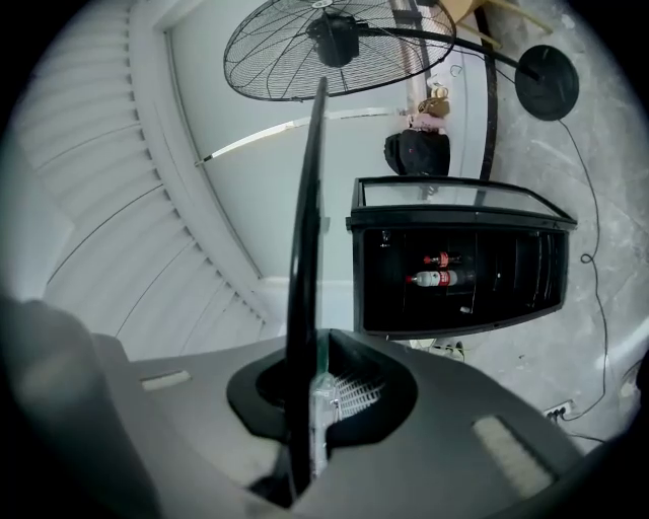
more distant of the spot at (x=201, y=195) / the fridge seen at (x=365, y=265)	The spot at (x=201, y=195).
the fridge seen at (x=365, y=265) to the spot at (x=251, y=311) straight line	9 ft.
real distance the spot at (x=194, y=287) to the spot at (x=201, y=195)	3 ft.
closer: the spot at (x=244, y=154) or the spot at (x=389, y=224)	The spot at (x=389, y=224).
